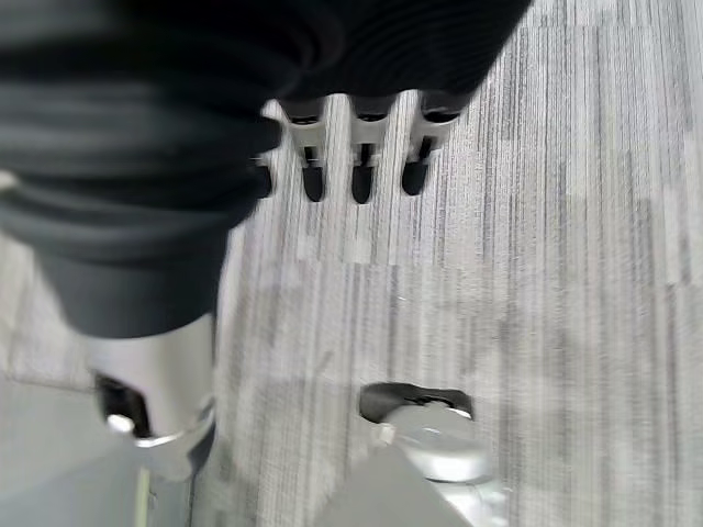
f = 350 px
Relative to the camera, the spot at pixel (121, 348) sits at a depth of 5.6 centimetres.
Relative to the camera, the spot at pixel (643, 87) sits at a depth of 58.0 centimetres.
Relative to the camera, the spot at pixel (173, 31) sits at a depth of 3.9 centimetres.
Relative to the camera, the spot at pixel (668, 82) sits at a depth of 57.5 centimetres.
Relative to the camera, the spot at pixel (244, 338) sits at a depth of 62.9 centimetres.
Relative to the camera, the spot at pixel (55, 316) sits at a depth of 67.3 centimetres.
